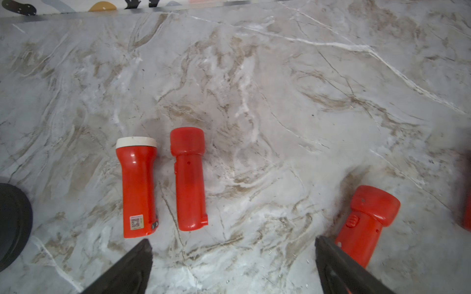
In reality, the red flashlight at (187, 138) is 3.4 cm wide.
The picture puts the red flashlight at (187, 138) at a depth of 20.8 cm.
